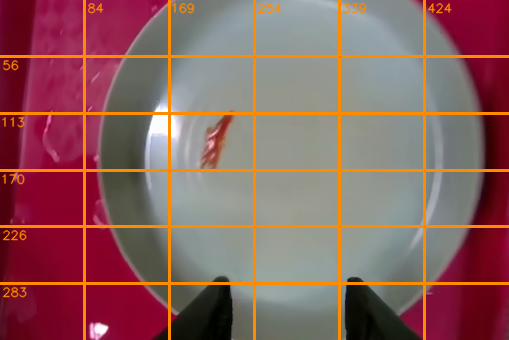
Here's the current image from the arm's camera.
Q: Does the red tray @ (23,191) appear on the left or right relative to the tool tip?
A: Left
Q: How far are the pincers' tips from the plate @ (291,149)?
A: 8.8 centimeters
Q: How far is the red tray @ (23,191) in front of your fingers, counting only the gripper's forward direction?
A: 11.7 centimeters
